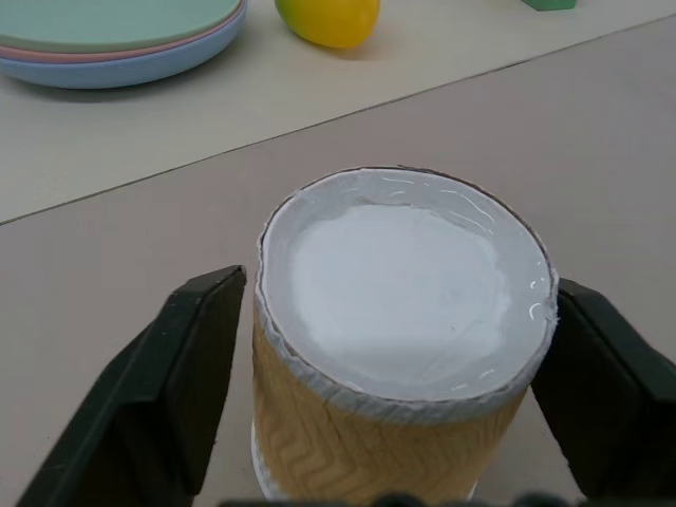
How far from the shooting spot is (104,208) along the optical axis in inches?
7.93

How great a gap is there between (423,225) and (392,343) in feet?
0.10

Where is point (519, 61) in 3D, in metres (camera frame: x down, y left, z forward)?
(-0.157, -0.148, 0.335)

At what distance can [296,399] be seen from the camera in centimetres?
7.3

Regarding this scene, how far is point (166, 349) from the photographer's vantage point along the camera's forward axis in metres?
0.07

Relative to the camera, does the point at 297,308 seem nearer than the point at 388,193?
Yes

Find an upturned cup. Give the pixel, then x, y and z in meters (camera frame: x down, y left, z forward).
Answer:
(395,349), at (0.016, -0.010, 0.070)

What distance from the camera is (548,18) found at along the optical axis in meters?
0.40

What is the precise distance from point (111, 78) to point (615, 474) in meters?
0.30

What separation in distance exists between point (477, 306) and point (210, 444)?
0.06m

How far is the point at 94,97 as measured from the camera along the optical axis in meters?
0.27

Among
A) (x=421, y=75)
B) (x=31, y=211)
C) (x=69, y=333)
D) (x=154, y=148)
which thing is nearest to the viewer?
(x=69, y=333)

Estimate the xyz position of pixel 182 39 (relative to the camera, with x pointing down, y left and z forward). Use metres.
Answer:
(-0.134, 0.096, 0.257)

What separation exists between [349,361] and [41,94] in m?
0.30

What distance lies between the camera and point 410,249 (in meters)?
0.09

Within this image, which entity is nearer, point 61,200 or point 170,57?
point 61,200

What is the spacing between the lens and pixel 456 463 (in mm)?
74

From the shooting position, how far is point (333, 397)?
0.215ft
